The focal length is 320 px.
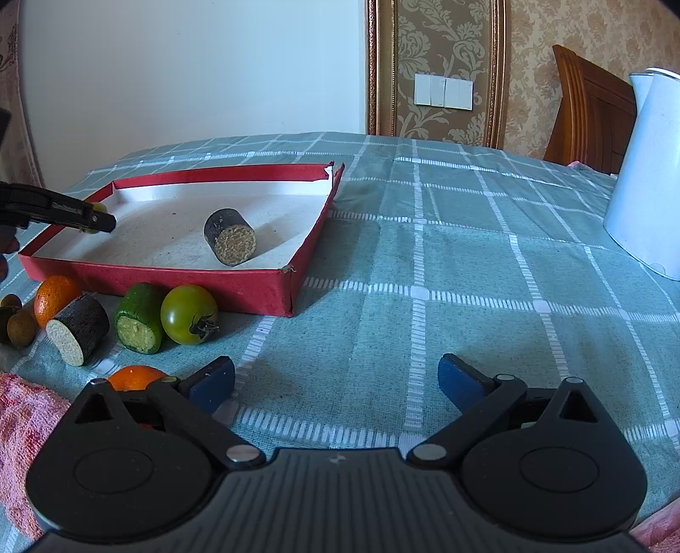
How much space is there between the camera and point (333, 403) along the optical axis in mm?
140

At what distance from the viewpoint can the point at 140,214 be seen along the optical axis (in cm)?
31.4

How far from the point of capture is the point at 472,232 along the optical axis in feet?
0.880

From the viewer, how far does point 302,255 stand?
0.193 m

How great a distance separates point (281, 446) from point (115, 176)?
62.5cm

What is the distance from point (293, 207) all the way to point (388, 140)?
340 millimetres

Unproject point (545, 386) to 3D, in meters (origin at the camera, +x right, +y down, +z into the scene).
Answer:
(0.111, 0.055, 0.137)

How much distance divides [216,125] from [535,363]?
0.943 m

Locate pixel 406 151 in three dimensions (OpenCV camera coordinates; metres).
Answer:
(0.113, -0.216, 0.482)

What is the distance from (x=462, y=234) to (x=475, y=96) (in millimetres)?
712

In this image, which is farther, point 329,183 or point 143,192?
point 143,192

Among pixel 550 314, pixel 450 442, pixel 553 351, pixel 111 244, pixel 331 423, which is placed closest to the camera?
pixel 450 442

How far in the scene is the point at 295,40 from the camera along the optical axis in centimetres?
67.0

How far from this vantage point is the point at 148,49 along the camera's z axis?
0.616 meters

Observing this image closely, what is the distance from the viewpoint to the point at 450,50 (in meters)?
0.637

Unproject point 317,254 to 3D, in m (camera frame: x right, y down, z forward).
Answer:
(-0.015, -0.022, 0.239)

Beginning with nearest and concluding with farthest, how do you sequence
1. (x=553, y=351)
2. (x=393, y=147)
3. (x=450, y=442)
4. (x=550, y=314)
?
1. (x=450, y=442)
2. (x=553, y=351)
3. (x=550, y=314)
4. (x=393, y=147)

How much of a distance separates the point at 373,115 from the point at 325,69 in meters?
0.197

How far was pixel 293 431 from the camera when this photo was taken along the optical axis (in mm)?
128

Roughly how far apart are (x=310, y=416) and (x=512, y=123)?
3.426ft

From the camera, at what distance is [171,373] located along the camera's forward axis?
14.9 cm

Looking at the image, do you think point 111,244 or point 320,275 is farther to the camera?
point 111,244

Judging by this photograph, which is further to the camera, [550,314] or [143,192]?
[143,192]
